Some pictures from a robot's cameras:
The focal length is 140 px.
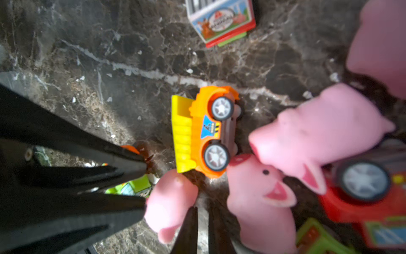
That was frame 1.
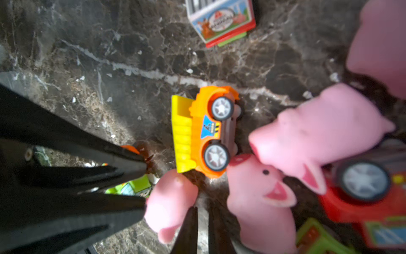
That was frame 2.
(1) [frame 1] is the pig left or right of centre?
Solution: right
